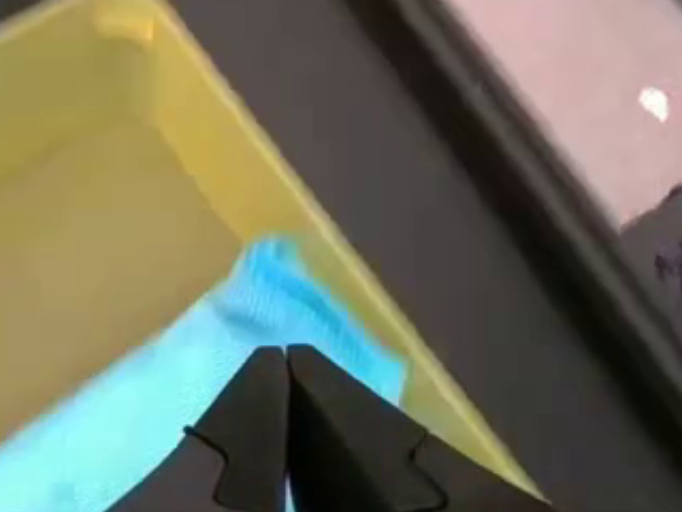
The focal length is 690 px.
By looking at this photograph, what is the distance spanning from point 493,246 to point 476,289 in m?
0.020

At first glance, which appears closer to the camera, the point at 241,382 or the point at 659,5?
the point at 241,382

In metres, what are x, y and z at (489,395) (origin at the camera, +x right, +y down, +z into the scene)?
(0.054, 0.052, 0.273)

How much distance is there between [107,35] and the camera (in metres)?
0.235

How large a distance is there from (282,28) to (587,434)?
8.10 inches

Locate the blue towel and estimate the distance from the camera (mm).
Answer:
(167, 400), 208 mm

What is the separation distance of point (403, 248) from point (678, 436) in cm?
12.3

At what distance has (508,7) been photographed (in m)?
1.365

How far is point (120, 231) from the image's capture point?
259mm

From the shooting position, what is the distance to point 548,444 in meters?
0.272

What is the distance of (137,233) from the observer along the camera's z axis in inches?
10.23

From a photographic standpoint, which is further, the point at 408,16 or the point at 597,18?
the point at 597,18

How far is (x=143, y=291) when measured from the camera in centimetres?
25.3

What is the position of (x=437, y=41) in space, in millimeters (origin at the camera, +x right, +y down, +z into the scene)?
(40, -91, 306)

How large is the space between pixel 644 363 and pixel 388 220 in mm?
109

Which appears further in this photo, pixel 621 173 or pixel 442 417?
pixel 621 173

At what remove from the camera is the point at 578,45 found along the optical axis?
53.89 inches

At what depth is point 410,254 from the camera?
285 millimetres
